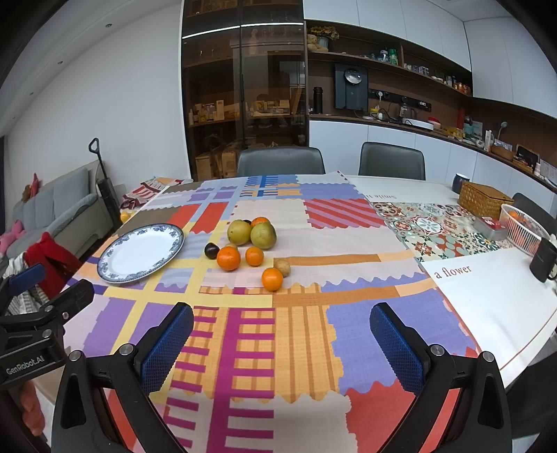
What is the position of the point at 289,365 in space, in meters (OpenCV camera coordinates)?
(0.009, 0.140, 0.212)

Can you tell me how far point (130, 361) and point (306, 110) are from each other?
1483mm

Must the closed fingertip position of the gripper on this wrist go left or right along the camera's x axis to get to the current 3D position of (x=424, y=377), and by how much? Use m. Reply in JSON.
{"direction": "right", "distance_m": 0.049}

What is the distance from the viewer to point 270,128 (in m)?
1.393

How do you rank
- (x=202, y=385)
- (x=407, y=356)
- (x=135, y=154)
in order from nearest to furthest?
(x=407, y=356) → (x=202, y=385) → (x=135, y=154)

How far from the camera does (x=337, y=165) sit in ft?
4.289

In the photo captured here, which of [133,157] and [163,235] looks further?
[133,157]

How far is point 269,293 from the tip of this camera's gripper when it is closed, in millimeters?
185

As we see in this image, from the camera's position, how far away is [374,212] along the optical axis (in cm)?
53.0

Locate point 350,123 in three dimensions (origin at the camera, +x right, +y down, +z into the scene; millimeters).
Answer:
(429, -729, 1158)

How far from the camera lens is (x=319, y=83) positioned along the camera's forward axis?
1.343m

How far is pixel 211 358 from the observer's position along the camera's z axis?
21.7 cm

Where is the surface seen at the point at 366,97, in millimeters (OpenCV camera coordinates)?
(669, -1128, 1332)

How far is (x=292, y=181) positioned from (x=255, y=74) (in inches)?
39.65

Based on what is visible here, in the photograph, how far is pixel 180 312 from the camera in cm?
9.1

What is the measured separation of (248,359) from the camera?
218 millimetres

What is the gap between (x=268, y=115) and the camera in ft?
4.144

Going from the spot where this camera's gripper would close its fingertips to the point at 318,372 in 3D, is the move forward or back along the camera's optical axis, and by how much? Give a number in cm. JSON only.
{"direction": "forward", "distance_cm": 7.2}

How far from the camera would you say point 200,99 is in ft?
4.081

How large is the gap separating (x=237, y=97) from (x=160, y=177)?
99.0 centimetres

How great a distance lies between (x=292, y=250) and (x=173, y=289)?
22.3 centimetres

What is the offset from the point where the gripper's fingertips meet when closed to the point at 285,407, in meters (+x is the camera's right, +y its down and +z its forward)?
(0.002, 0.131, 0.039)

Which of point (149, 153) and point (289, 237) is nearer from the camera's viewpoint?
point (289, 237)

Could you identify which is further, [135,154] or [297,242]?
[135,154]

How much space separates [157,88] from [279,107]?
3.595ft

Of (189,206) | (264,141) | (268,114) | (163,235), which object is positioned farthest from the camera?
(264,141)

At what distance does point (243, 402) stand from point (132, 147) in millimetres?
2144
